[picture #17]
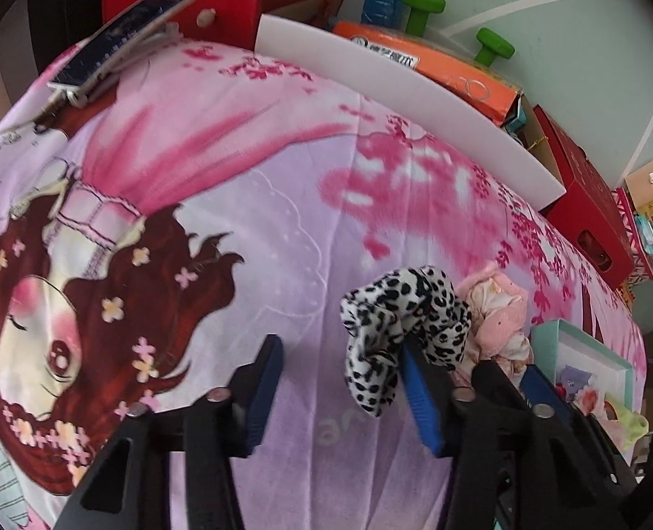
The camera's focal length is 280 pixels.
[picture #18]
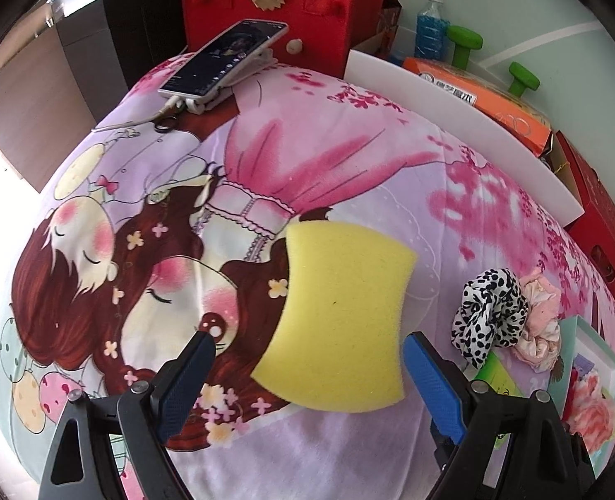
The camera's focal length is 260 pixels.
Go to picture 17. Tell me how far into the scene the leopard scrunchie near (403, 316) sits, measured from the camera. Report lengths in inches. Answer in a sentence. I'd say 4.5in.
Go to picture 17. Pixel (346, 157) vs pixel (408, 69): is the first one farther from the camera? no
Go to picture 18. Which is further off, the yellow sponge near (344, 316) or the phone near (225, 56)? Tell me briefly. Probably the phone.
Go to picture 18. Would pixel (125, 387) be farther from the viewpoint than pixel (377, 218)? no
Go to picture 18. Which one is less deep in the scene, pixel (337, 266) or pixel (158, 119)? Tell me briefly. Pixel (337, 266).
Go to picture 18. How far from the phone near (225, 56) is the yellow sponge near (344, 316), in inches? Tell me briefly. Approximately 11.1in.
